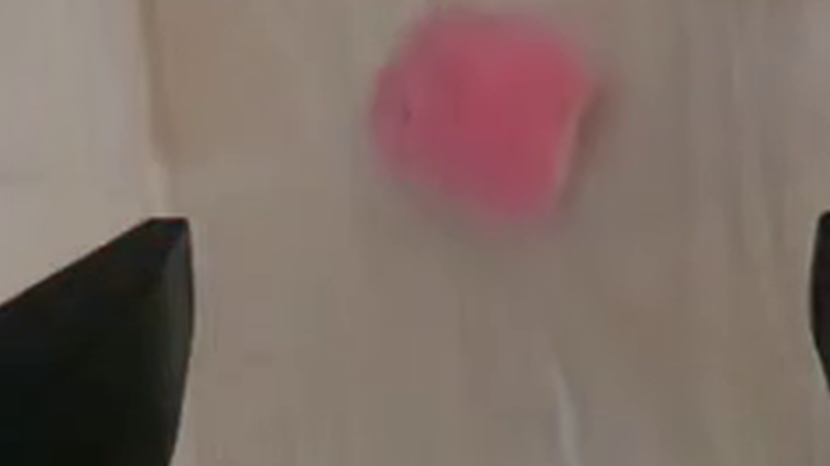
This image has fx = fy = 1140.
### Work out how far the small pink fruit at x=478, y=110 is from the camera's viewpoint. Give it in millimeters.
149 mm.

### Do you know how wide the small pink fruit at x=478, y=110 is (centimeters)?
2.9 cm.

